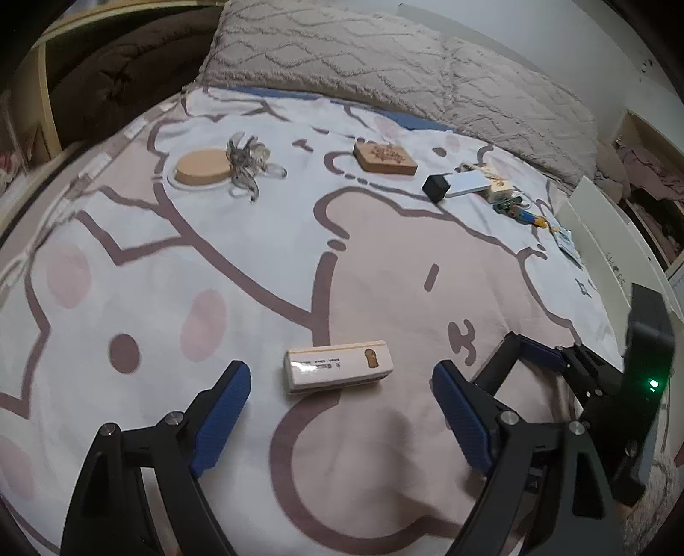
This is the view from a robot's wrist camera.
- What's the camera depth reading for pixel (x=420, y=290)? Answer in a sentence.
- I'd say 7.6 in.
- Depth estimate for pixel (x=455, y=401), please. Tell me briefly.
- 3.5 in, roughly.
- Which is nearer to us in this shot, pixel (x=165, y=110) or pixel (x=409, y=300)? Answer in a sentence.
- Pixel (x=409, y=300) is closer.
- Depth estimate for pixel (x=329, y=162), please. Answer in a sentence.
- The camera is 11.3 in from pixel (x=329, y=162).
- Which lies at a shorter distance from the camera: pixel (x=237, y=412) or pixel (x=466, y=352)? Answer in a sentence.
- Pixel (x=237, y=412) is nearer.
